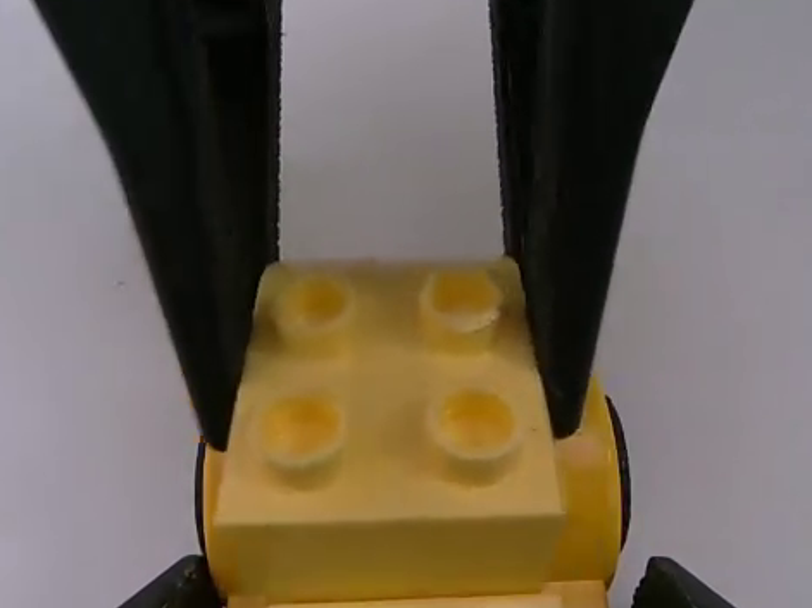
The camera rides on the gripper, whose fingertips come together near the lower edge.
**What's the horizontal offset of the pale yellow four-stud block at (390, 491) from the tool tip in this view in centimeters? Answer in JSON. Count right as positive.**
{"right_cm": -0.3}

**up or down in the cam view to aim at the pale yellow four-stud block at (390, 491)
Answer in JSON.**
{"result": "up"}

